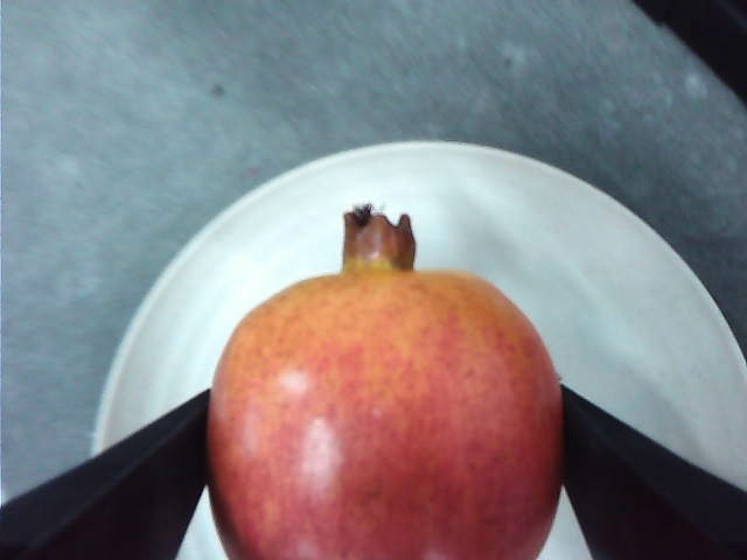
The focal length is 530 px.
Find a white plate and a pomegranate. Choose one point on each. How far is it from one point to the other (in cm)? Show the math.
White plate: at (639, 338), depth ≈ 17.3 cm
Pomegranate: at (385, 419), depth ≈ 8.4 cm
Difference across the image ≈ 8.3 cm
Depth difference = 17.3 - 8.4 = 8.9 cm
Straight-line distance = √(difference across the image² + depth difference²) = √(8.3² + 8.9²) = 12.2 cm
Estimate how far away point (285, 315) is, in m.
0.099
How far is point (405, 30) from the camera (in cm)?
21.2
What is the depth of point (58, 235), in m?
0.220
